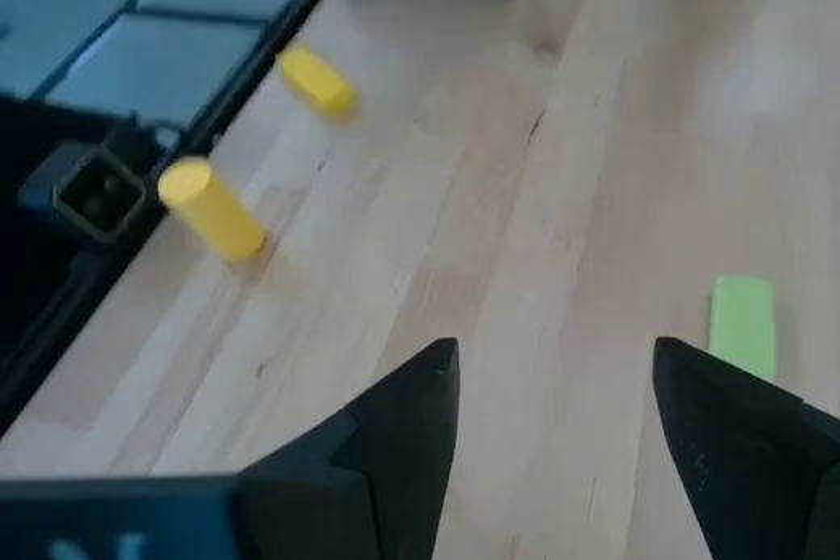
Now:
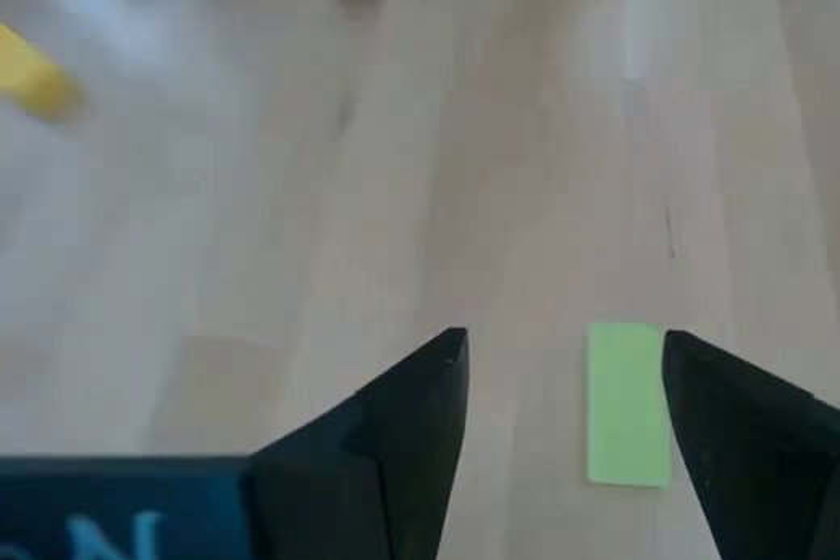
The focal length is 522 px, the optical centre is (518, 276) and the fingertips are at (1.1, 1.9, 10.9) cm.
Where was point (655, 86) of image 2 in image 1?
[783, 119]
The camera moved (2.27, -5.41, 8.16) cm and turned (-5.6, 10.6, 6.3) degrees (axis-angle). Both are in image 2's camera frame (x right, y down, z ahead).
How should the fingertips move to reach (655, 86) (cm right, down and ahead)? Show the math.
Same point in image 1: (783, 119)
Lens distortion: small
Without the rotation = (783, 119) rotated by (5.6, -10.6, -6.3) degrees = (658, 52)
Shift in y = 52 - 86 = -34 px
Pixels from centre = 52 - 276 = -224 px
Depth = (focal length × move down - pixels from centre × move ahead) / shift = (522 × (-5.41) - (-224) × 8.16) / (-34) = (-2824.02 - (-1827.84)) / (-34) = -996.18 / (-34) = 29.3 cm
Right of the camera = (x - centre x) × depth / focal length = (655 - 518) × 29.3 / 522 = 7.7 cm
Down from the camera = (y - centre y) × depth / focal length = (86 - 276) × 29.3 / 522 = -10.7 cm
From the fingertips = (right, down, depth) - fingertips = (7.7, -10.7, 29.3) - (1.1, 1.9, 10.9) = (6.6, -12.6, 18.4) cm
Between the fingers? no
